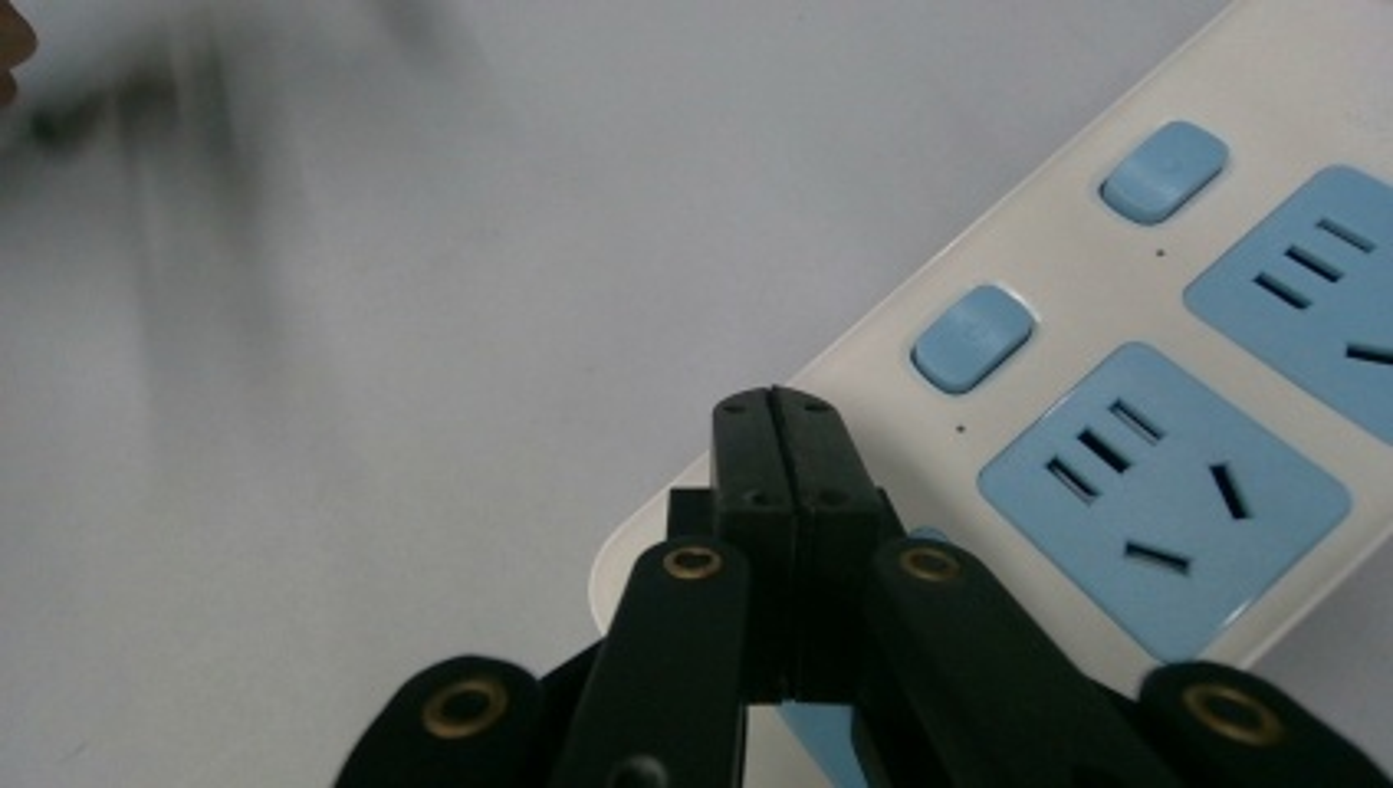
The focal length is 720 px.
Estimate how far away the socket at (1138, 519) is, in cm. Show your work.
True size ≈ 3.4 cm
Opposite edges: (1079, 583), (1241, 411)
Apparent size = sqrt((1241 - 1079)^2 + (583 - 411)^2) = 236 px
Distance = focal length * true size / apparent size = 720 * 3.4 / 236 = 10.4 cm
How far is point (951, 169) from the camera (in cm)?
15.8
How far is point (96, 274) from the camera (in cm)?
22.4
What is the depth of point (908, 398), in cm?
11.2
